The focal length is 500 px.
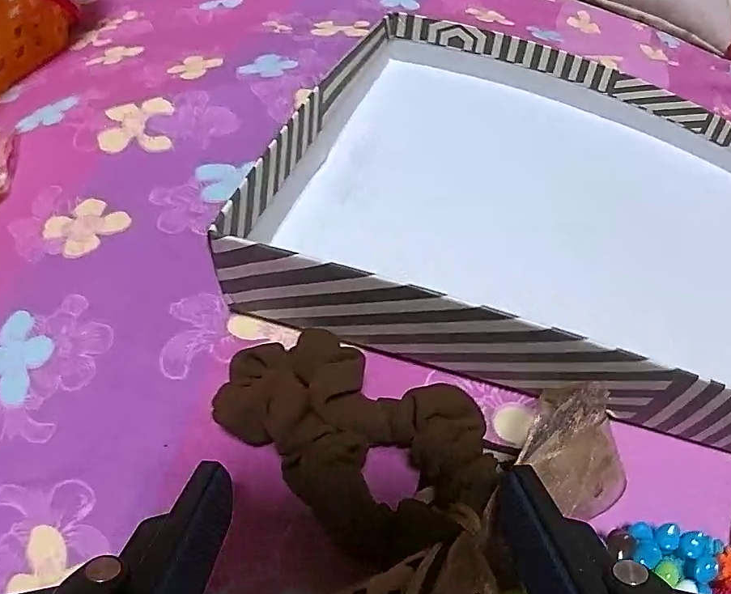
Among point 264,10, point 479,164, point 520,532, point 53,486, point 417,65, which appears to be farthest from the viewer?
point 264,10

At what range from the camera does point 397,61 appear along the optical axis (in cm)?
30.1

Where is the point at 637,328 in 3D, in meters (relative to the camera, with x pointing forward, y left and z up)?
(0.177, -0.108, -0.010)

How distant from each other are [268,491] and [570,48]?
0.42 meters

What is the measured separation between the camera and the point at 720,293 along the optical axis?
7.69 inches

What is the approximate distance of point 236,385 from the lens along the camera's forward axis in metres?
0.14

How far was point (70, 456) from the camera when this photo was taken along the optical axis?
13.2 centimetres

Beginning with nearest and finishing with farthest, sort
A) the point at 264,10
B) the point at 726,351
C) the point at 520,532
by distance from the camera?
the point at 520,532 → the point at 726,351 → the point at 264,10

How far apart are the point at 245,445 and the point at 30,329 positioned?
4.00 inches

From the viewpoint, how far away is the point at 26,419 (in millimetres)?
138

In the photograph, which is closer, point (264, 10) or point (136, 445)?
point (136, 445)

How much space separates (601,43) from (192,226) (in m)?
0.42

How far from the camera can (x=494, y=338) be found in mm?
137

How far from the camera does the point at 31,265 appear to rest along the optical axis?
0.596 feet

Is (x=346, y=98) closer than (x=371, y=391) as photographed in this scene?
No

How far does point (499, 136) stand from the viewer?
0.25m

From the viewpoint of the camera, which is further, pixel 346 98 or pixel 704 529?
pixel 346 98

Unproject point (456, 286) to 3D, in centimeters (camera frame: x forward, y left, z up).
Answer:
(18.2, -3.3, 0.4)

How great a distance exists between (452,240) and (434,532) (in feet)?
0.39

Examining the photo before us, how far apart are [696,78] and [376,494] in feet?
1.53

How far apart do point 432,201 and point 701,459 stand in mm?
151

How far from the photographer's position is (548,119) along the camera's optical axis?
270 mm

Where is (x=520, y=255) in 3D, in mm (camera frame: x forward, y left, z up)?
(195, -62, 18)
